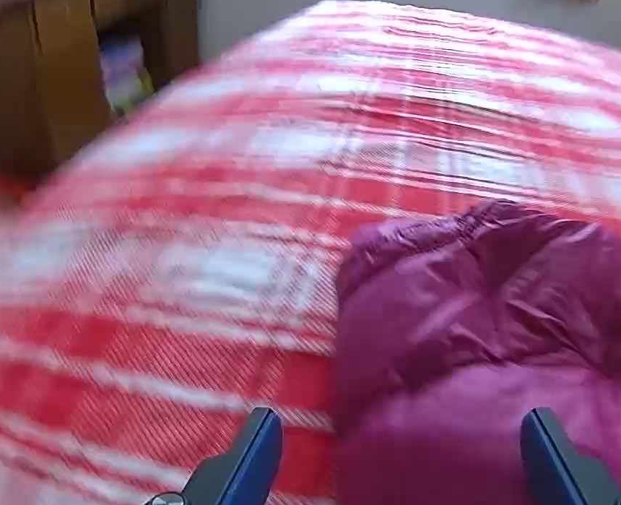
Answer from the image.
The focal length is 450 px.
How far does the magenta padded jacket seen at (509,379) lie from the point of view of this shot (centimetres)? around 13.7 centimetres
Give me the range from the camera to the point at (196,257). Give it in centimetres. around 25.8 centimetres
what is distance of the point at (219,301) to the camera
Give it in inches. around 9.1 inches
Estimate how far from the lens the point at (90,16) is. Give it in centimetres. around 125.1 centimetres
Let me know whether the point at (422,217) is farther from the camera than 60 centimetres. no
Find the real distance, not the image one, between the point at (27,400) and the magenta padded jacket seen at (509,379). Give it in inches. around 8.8 inches
